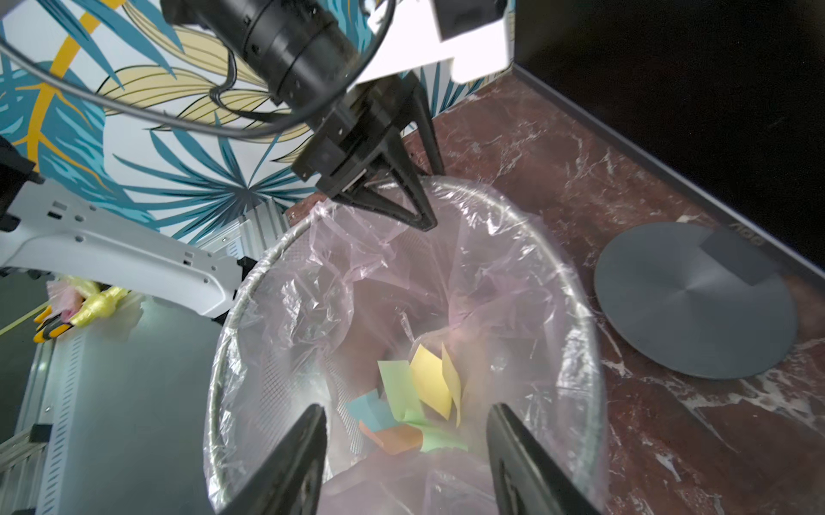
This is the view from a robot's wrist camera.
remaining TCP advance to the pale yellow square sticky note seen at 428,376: 17.4 cm
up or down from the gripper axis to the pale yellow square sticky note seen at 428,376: down
